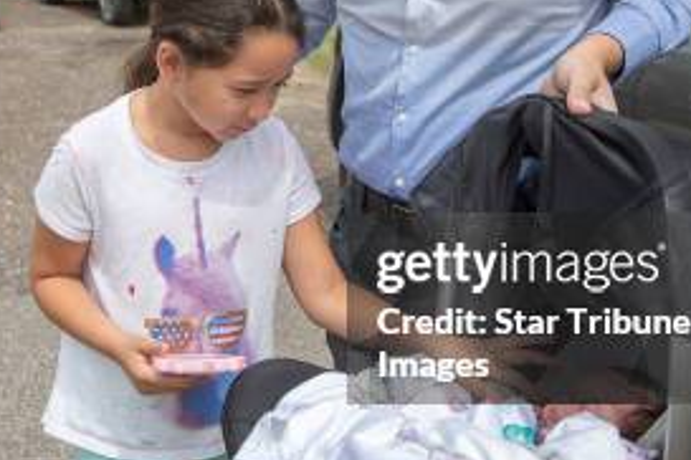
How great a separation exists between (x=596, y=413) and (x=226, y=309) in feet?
2.07

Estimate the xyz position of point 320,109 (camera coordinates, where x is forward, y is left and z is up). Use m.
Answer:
(7.59, 0.19, 0.89)

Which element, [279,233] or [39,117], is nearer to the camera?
[279,233]

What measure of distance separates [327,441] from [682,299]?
42 centimetres

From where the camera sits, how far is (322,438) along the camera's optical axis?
1196 mm

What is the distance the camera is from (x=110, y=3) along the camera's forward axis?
11.8m

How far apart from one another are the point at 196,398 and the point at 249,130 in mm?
449

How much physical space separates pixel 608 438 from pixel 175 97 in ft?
2.69

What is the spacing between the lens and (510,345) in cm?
138

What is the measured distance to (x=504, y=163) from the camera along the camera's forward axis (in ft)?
4.73

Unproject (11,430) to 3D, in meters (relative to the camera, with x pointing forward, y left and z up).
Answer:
(3.08, 1.02, -0.61)

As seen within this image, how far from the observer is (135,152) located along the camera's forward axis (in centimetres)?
161

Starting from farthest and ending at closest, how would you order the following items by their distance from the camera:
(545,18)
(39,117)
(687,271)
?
(39,117) > (545,18) > (687,271)

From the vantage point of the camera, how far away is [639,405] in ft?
4.20

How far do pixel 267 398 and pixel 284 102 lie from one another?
21.4 feet

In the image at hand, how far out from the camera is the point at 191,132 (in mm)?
1651

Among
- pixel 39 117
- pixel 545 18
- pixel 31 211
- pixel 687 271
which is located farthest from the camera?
pixel 39 117

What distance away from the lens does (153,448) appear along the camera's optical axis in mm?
1687

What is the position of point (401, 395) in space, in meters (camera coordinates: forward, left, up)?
(1.32, -0.07, -0.20)

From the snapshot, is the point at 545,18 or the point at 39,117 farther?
the point at 39,117

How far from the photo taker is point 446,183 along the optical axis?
160cm

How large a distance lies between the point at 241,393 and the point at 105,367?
1.34 feet

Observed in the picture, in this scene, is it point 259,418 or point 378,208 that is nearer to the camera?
point 259,418
